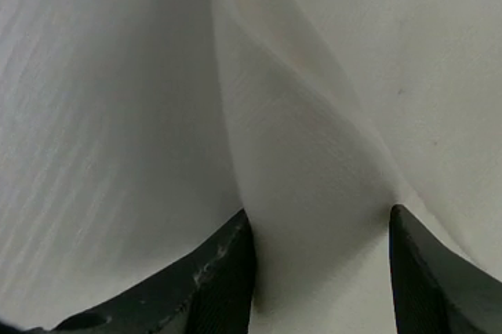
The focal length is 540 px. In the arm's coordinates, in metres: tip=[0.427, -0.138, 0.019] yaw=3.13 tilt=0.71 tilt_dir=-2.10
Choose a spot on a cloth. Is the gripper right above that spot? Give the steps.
Cloth: at (486, 15)
Spot straight below the gripper: (317, 216)
Offset right in the picture ≈ 0.052 m
Offset up in the picture ≈ 0.053 m
Picture right, in the arm's axes = (cos(yaw), sin(yaw)) = (cos(3.13), sin(3.13)) = (-1.000, 0.012)
Picture up, in the arm's axes = (-sin(yaw), cos(yaw)) = (-0.012, -1.000)
Move = offset right × picture right + offset up × picture up = 0.052 × (-1.000, 0.012) + 0.053 × (-0.012, -1.000) = (-0.053, -0.052) m
New position = tip + move = (0.427, -0.138) + (-0.053, -0.052) = (0.374, -0.190) m
Distance to move = √((-0.053)² + (-0.052)²) = 0.074 m
Lined up (within 0.02 m)? 0.074 ≥ 0.02, so no
